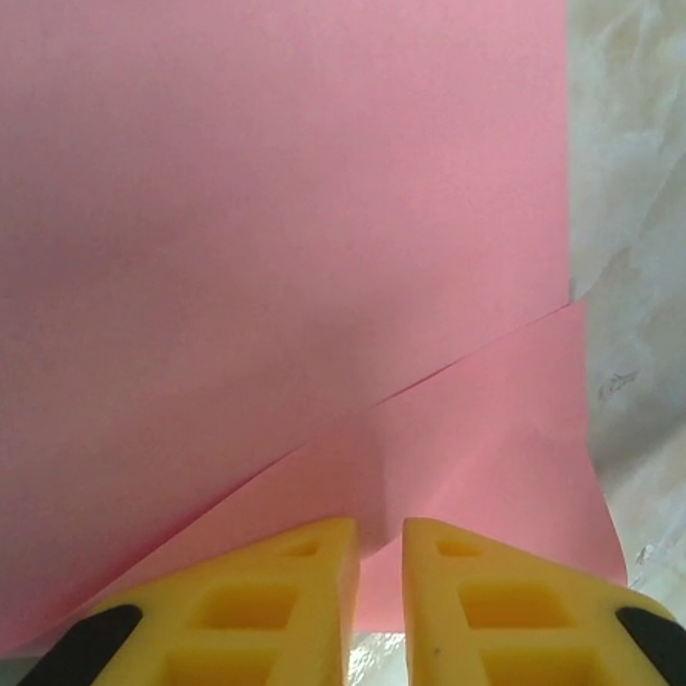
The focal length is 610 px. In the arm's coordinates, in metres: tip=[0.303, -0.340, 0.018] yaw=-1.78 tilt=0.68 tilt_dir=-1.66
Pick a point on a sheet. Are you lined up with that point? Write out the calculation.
Sheet: at (200, 227)
Going straight down, the gripper lands at: (371, 539)
Offset right in the image ≈ -0.022 m
Offset up in the image ≈ 0.052 m
Image right, in the arm's axes = (cos(yaw), sin(yaw)) = (cos(-1.78), sin(-1.78)) = (-0.208, -0.978)
Image up, in the arm's axes = (-sin(yaw), cos(yaw)) = (0.978, -0.208)
Move = offset right · image right + offset up · image up = -0.022 · (-0.208, -0.978) + 0.052 · (0.978, -0.208) = (0.055, 0.011) m
Goal = tip + move = (0.303, -0.340) + (0.055, 0.011) = (0.358, -0.329) m
Distance to move = √(0.055² + 0.011²) = 0.056 m
Lined up (within 0.02 m)? 0.056 ≥ 0.02, so no
